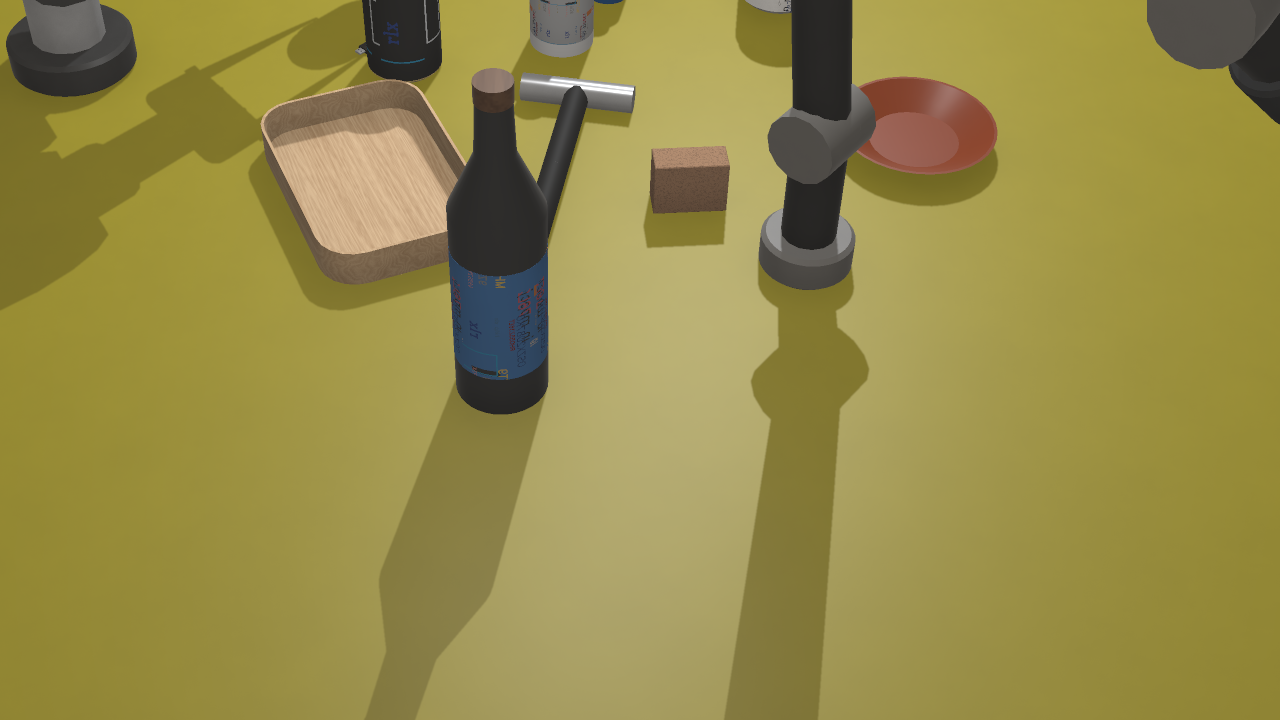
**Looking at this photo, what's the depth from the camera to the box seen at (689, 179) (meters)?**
about 1.58m

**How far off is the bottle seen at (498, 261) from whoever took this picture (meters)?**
about 1.31m

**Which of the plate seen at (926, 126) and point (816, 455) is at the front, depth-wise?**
point (816, 455)

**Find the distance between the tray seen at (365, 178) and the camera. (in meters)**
about 1.63m

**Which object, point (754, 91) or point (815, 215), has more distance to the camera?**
point (754, 91)

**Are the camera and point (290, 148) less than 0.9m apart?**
no

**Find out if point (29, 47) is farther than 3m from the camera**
no

